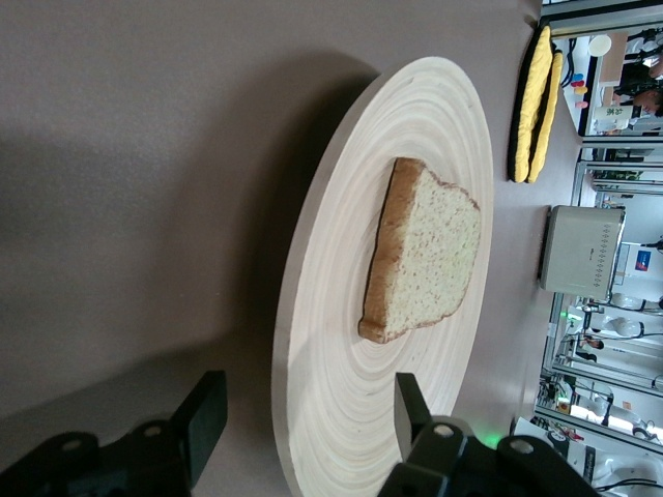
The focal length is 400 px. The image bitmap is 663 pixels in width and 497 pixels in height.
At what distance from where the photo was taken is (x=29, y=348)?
119 mm

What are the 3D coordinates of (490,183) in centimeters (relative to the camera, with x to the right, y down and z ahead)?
(14.1, -6.3, 36.4)

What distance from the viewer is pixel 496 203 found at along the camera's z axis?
58.9 cm

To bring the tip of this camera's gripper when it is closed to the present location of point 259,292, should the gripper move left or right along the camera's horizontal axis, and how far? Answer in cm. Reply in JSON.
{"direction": "left", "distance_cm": 2.7}

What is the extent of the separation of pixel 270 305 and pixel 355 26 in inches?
6.64

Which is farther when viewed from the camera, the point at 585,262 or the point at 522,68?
the point at 585,262

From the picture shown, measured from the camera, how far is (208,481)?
0.189 metres

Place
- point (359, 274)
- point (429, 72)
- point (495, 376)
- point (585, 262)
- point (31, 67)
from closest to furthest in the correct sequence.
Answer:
1. point (31, 67)
2. point (429, 72)
3. point (359, 274)
4. point (495, 376)
5. point (585, 262)

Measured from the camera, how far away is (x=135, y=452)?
0.105 metres

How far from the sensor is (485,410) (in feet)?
2.486

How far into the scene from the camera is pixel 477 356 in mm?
634

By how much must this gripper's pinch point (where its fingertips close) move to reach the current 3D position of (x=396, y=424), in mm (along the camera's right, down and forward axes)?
(34, 3, -12)

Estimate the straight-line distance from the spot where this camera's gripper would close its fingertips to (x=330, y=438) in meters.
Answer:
0.078

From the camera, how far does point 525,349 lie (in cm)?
116.0

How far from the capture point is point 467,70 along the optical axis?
1.332 ft

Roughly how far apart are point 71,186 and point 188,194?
42mm

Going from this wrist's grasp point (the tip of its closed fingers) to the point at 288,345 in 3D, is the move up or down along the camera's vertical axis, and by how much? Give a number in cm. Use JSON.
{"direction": "up", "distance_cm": 2.7}

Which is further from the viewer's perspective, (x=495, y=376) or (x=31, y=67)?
(x=495, y=376)

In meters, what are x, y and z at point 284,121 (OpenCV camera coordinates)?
(-0.025, -0.064, 0.196)

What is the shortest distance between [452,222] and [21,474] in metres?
0.278

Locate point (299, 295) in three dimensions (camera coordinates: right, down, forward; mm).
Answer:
(-13, 16, 155)

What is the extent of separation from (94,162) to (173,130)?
0.103 ft

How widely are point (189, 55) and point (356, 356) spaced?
0.196 meters

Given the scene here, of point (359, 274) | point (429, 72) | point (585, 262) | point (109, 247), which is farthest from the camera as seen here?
point (585, 262)

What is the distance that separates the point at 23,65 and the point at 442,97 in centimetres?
22.1

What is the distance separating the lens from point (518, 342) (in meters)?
1.011

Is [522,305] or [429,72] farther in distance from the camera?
[522,305]
